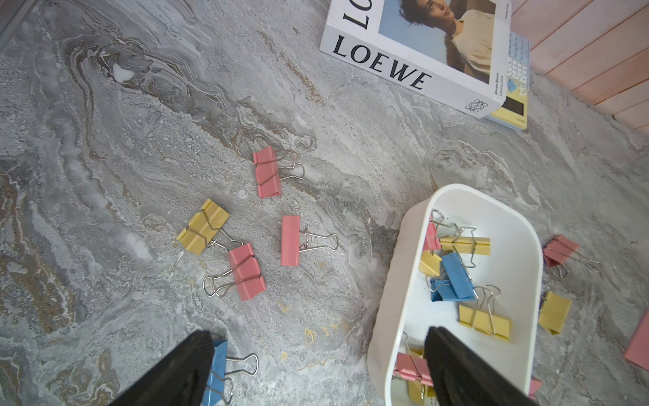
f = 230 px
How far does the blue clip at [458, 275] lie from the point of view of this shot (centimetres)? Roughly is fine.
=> ~28 centimetres
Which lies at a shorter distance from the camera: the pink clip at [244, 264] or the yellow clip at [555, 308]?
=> The pink clip
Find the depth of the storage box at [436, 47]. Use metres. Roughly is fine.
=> ~0.30 metres
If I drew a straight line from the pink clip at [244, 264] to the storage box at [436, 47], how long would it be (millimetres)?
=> ~352 millimetres
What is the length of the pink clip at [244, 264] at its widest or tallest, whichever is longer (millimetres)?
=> ~49 millimetres
